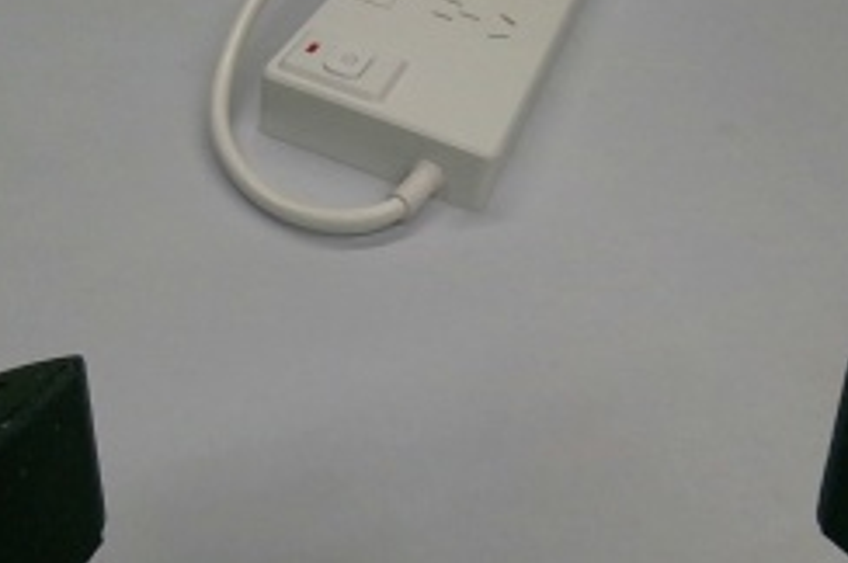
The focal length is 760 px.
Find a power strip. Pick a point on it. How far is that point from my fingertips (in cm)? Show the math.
Where the fingertips would meet: pixel (478, 419), depth ≈ 11.2 cm
Power strip: pixel (401, 81), depth ≈ 26.2 cm
Ahead = object depth − fingertip depth = 26.2 − 11.2 = 15.0 cm
Right of the fingertips ≈ -1.2 cm
Down from the fingertips ≈ -10.9 cm
Total distance = √(ahead² + right² + down²) = √(15.0² + (-1.2)² + (-10.9)²) = 18.6 cm
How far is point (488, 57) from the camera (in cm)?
27.9
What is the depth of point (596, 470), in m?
0.213
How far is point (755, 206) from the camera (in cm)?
29.4
